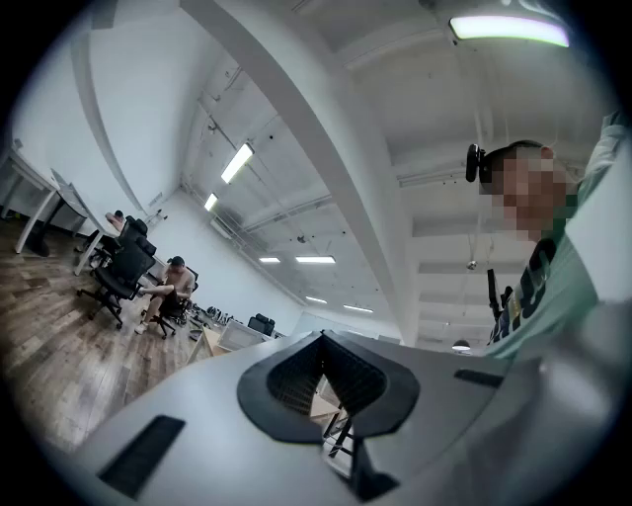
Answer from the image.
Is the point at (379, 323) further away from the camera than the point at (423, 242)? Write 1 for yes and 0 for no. 1
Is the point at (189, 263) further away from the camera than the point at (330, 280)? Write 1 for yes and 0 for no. 0
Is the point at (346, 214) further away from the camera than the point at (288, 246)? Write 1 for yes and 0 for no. 0
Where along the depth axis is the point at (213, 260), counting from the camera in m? 5.01 m, roughly.
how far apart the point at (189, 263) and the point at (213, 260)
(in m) I'd say 0.92 m.
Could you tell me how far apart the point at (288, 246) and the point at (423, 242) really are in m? I'd say 4.19 m.
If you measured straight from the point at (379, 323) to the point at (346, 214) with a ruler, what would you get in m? 5.76 m
